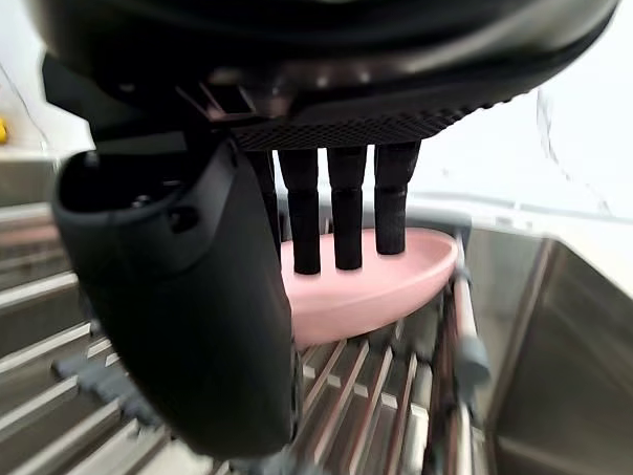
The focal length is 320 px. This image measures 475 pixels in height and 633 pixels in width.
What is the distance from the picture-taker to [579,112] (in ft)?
1.120

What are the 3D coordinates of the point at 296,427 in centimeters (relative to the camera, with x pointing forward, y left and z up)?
(9.7, 0.6, -5.8)

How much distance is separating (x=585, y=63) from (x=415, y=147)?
1.228ft

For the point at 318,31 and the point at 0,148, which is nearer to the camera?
the point at 318,31

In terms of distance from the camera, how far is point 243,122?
65mm

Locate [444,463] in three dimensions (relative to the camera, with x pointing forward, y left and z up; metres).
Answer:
(0.096, -0.039, -0.069)

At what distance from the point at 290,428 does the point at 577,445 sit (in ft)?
0.703

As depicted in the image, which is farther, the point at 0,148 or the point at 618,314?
the point at 0,148

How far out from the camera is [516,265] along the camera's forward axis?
0.265m

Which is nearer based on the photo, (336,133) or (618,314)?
(336,133)

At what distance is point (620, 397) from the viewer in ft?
0.556

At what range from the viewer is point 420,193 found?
1.381 ft

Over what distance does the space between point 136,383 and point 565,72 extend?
1.521 feet

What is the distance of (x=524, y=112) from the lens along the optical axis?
360 millimetres

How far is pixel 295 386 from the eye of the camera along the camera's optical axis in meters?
0.082

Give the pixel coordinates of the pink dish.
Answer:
(378,290)

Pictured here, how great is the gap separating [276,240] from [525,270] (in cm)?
23.6

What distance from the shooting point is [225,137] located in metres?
0.060
